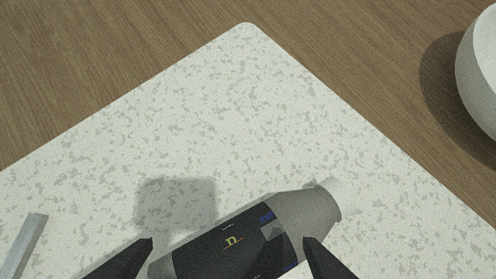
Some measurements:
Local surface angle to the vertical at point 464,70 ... 14°
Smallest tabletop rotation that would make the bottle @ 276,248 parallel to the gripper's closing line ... 28°
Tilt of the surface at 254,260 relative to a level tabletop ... 15°
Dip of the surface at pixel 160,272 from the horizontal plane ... 39°
